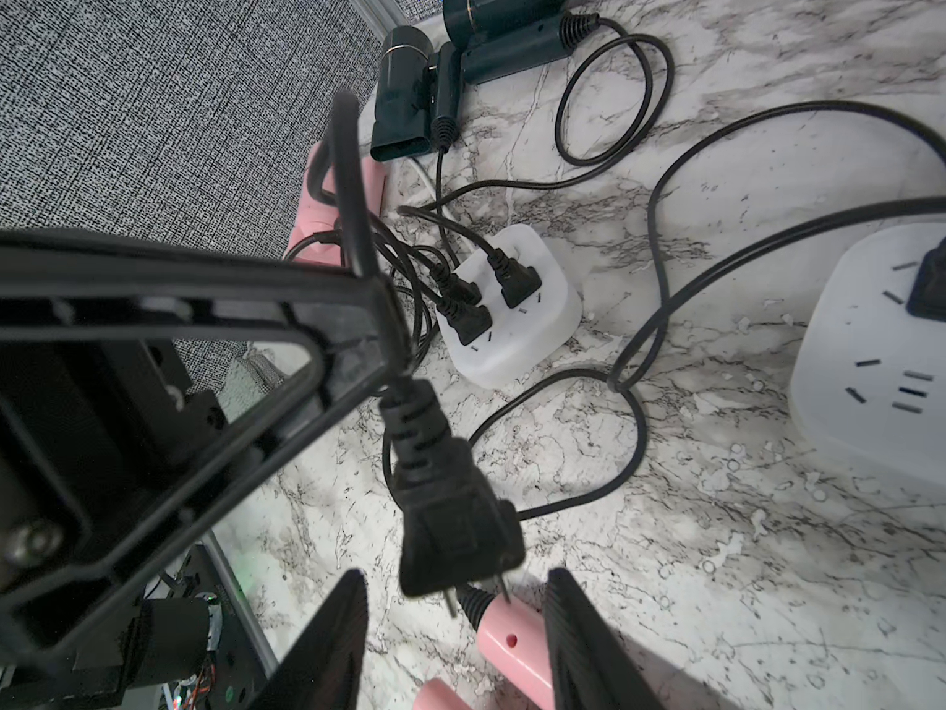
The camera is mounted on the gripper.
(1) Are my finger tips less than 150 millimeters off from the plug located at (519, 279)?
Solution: no
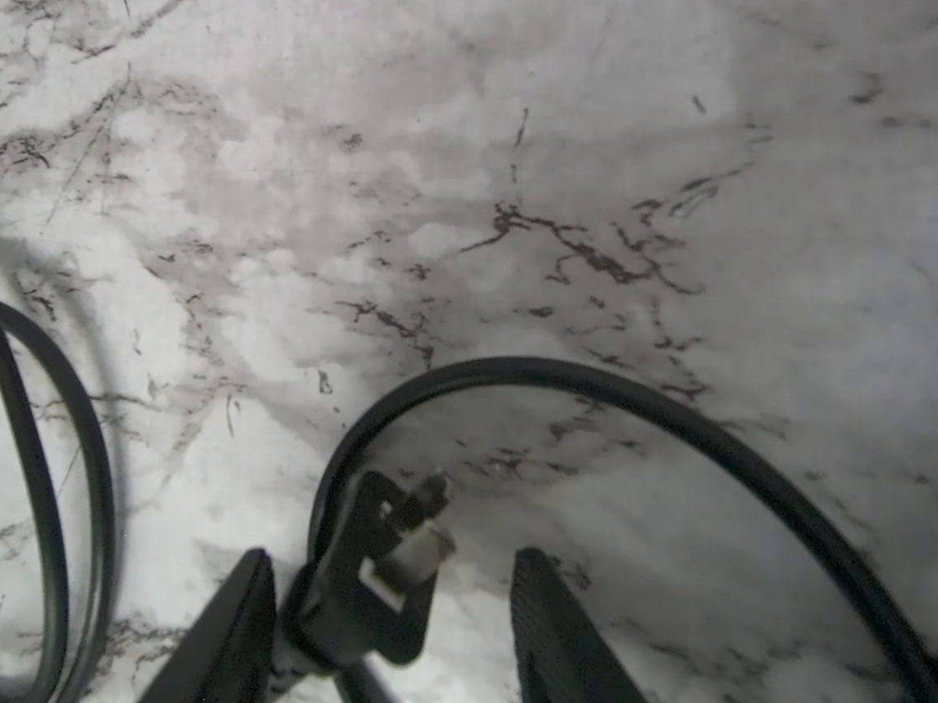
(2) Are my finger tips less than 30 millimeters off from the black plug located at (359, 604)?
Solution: yes
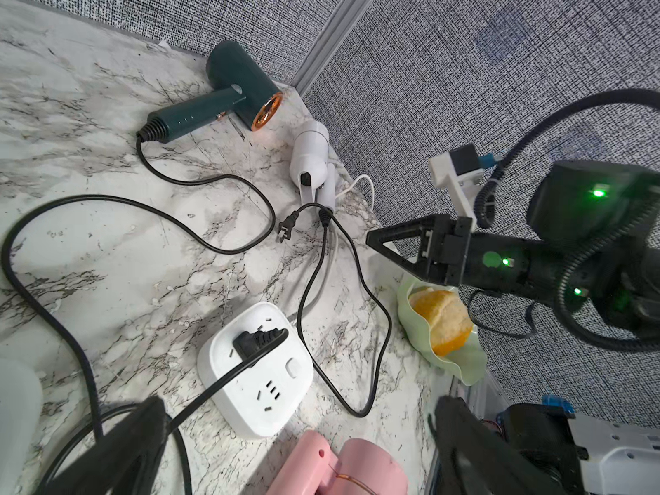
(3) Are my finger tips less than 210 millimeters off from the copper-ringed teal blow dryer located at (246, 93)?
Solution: no
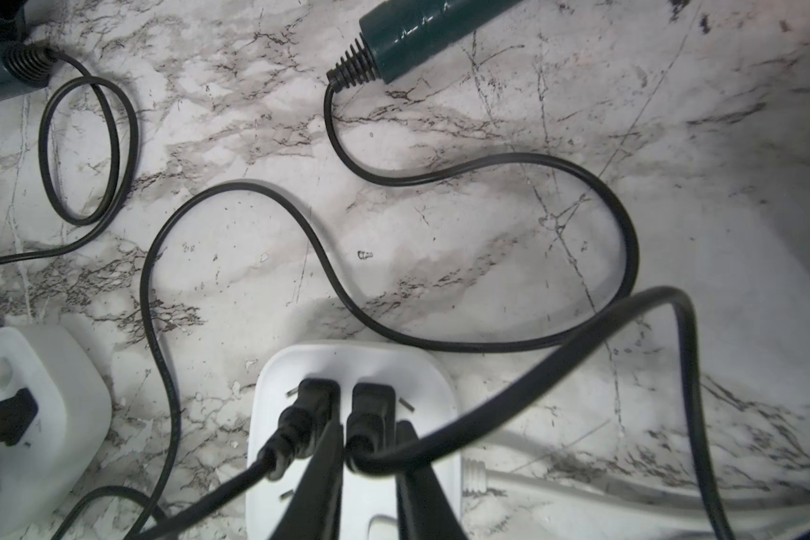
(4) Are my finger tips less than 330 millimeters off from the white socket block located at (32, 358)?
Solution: yes
